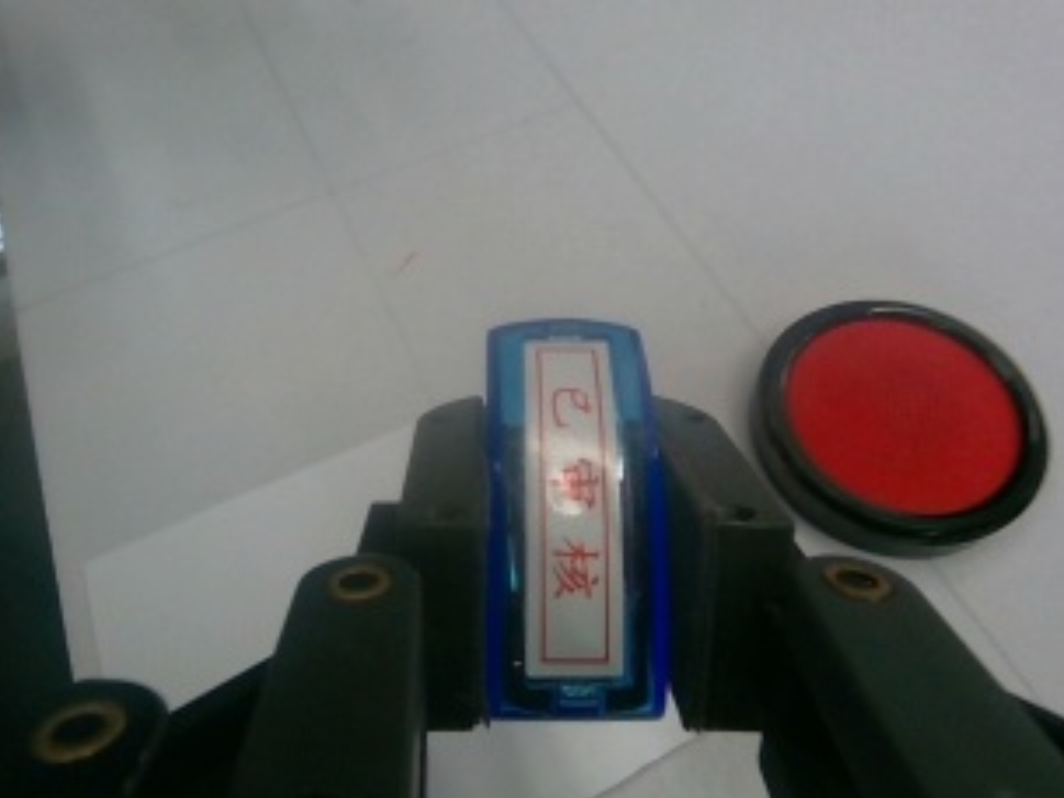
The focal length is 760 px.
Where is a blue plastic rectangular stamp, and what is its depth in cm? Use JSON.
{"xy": [579, 582], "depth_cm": 8.3}
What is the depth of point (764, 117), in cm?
25.8
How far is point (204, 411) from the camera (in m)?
0.217
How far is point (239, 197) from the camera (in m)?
0.255
